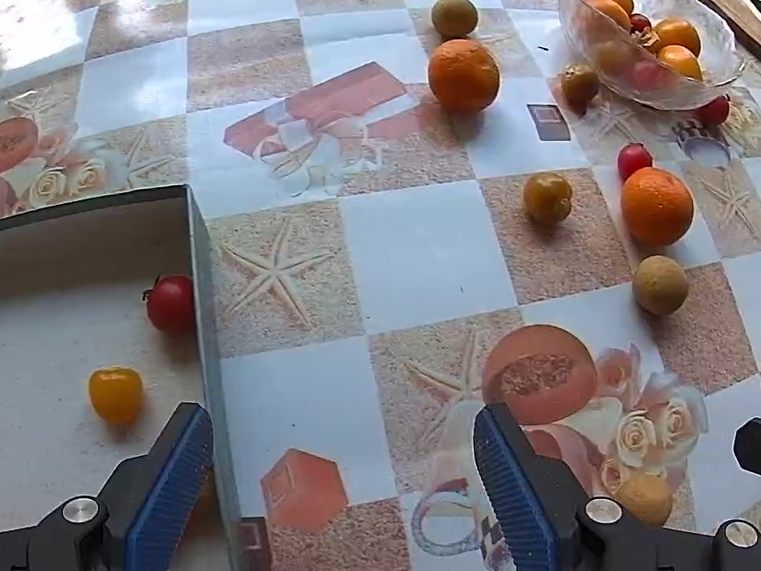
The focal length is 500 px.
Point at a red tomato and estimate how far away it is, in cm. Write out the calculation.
Position in the image: (168, 300)
Edges: (166, 276), (171, 333)
Size in pixels = √((171 - 166)² + (333 - 276)²) = 57 px
True size ≈ 2.1 cm
Depth = focal length × true size / size in pixels = 500 × 2.1 / 57 = 18.4 cm
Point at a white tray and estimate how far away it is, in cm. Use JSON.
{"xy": [11, 310], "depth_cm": 19.0}
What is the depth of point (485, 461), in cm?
10.6
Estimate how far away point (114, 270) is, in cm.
19.9
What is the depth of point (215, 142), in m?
0.227
